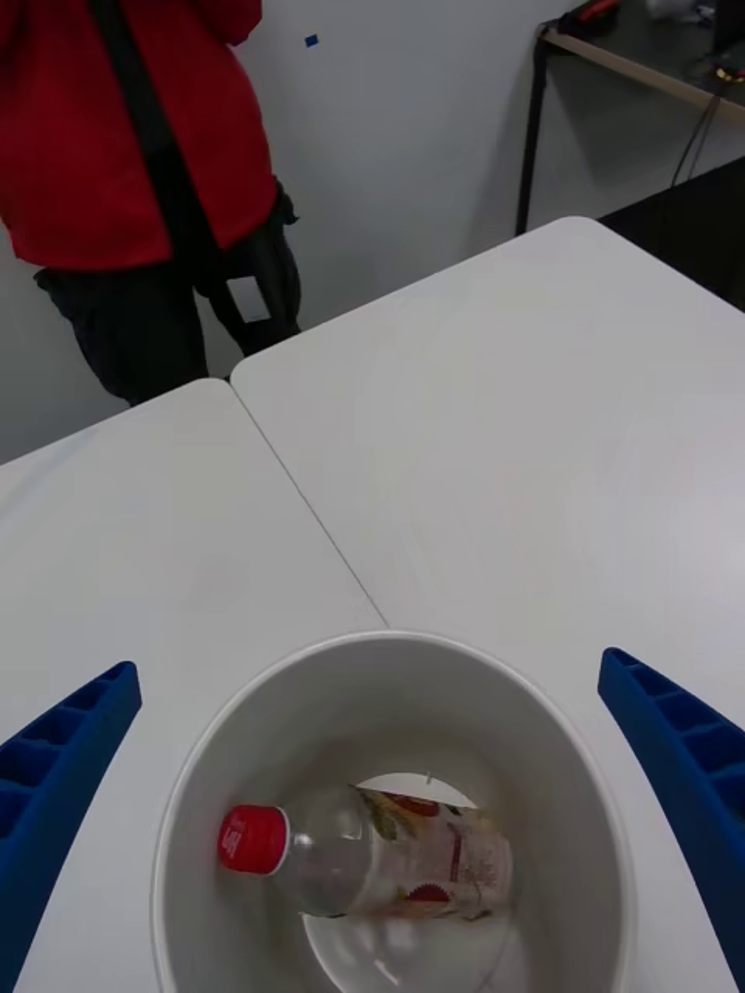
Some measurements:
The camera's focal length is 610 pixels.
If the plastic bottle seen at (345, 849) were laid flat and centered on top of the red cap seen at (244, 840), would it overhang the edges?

yes

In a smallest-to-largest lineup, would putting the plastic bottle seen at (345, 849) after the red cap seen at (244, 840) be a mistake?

no

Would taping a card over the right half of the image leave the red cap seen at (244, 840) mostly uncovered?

yes

